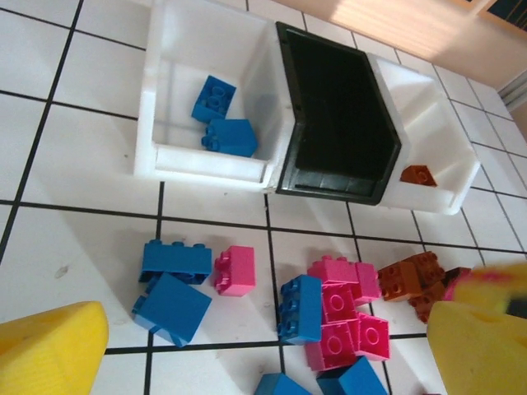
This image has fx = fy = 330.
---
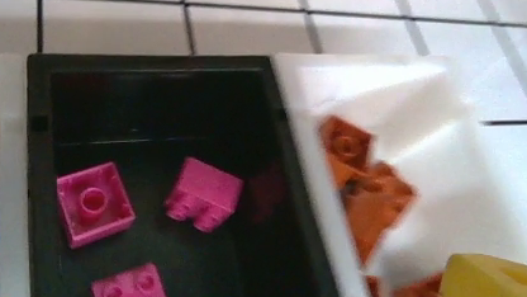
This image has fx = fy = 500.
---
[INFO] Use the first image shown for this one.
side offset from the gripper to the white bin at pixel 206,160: left by 4.8 cm
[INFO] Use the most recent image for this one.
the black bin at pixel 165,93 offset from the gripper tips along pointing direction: 15.6 cm
